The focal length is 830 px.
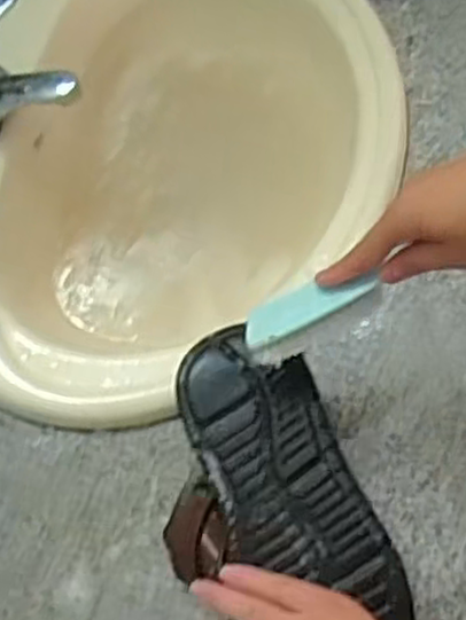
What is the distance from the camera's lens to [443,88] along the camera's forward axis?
2.357 feet

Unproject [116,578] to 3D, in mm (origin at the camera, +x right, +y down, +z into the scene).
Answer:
(-77, 185, 604)

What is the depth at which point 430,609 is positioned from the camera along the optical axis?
55.4cm

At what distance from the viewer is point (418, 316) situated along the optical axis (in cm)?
64.2

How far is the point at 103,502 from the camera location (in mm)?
630

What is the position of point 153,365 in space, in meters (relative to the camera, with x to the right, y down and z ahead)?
(-0.059, 0.042, 0.661)

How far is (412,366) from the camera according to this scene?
2.057 ft

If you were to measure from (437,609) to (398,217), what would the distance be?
0.268m

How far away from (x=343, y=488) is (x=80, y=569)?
196mm

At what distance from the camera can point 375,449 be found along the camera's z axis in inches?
23.82

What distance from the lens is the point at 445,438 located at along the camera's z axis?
60.0cm

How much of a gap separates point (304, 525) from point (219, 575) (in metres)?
0.062

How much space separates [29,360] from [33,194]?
181mm

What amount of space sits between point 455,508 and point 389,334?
14.0cm

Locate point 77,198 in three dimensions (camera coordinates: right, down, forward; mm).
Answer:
(-145, -108, 817)

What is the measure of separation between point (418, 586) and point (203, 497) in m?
0.157

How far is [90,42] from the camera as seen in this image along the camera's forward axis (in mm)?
871

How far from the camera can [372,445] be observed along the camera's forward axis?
1.993 feet
